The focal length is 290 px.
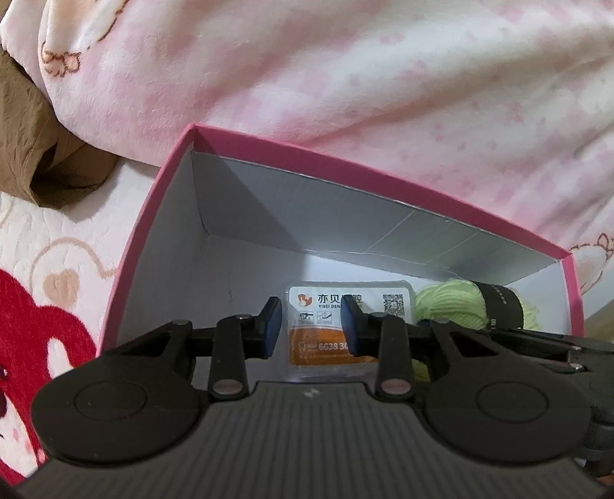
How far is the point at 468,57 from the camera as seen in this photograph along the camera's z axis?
114 mm

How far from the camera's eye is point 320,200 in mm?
151

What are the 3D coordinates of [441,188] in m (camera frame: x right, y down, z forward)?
(0.090, -0.034, 0.180)

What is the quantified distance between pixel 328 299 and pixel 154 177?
6.75 inches

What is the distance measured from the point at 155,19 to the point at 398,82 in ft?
0.437

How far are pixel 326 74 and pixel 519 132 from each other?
0.130 metres

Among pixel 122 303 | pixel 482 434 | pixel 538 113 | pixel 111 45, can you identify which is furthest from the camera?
pixel 538 113

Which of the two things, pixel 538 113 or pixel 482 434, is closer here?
pixel 482 434

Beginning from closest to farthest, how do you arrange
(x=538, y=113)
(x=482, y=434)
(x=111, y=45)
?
(x=482, y=434) → (x=111, y=45) → (x=538, y=113)

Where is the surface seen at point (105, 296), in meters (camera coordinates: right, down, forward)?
(-0.144, 0.042, 0.163)

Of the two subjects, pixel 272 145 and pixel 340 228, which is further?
pixel 340 228

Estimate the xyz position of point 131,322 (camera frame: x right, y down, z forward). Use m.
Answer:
(-0.065, 0.031, 0.087)

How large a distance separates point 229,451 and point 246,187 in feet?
0.414

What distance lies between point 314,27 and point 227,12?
0.045 m

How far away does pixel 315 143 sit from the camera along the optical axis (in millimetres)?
162

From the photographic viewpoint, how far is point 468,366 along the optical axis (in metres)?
0.061

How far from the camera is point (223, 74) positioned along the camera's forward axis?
0.131 metres

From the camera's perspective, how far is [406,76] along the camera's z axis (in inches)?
5.10

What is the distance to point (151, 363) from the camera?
0.063 m

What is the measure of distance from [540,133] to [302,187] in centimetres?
16.5

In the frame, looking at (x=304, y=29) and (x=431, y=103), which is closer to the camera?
(x=304, y=29)

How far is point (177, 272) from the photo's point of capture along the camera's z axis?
0.145m

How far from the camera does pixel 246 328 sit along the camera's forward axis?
10.5cm
